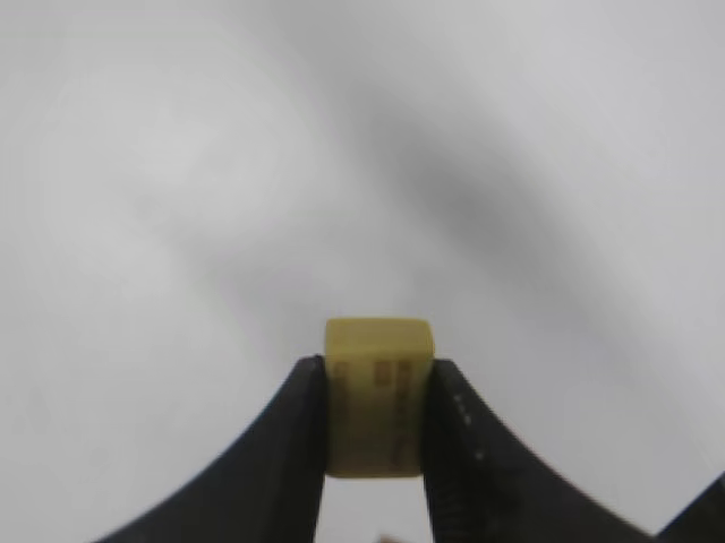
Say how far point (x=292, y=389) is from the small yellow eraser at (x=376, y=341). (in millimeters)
Straight line: 19 mm.

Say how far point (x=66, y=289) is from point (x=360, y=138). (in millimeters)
Straight line: 114 mm.

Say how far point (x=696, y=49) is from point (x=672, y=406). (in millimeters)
Straight line: 135 mm.

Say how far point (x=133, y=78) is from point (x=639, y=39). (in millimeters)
Straight line: 171 mm.

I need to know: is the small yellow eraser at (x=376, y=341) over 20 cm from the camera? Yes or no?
No.

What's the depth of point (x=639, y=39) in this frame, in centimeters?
Maybe 19 cm.

